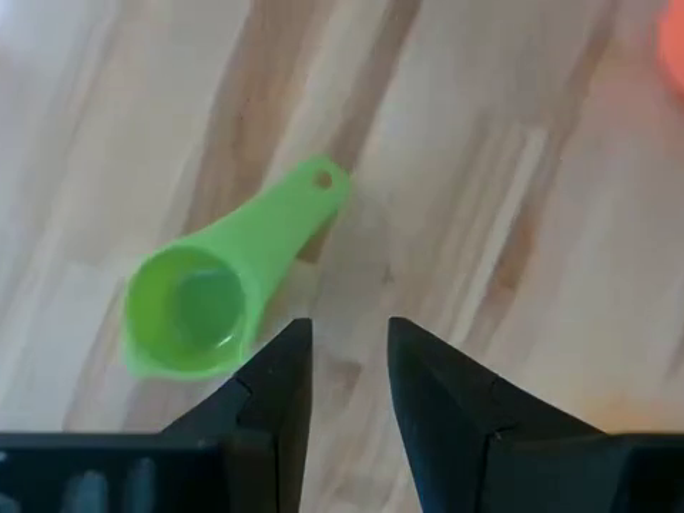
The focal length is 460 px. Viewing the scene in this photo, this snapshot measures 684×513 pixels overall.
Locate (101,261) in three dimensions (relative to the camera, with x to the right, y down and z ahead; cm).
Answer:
(-13.5, 0.3, 25.1)

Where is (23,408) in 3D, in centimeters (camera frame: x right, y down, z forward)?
(-18.2, 8.7, 24.9)

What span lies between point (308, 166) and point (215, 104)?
6.9 centimetres

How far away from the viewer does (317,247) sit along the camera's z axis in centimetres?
25.1

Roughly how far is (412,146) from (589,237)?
4.14 inches

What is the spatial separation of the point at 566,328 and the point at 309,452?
6.01 inches

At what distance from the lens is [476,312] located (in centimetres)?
25.1

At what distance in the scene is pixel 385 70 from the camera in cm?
25.3

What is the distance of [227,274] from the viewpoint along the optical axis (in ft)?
0.801

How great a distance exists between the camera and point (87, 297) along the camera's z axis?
0.250 metres

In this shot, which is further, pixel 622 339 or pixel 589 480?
pixel 622 339

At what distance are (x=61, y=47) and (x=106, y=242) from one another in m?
0.115

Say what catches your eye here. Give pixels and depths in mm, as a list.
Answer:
- small green plastic measuring cup (210, 289): 246 mm

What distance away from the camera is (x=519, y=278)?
252 millimetres

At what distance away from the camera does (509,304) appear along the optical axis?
25.1cm

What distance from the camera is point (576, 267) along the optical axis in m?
0.252

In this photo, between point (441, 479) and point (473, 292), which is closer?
point (441, 479)

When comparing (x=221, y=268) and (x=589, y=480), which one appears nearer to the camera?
(x=589, y=480)
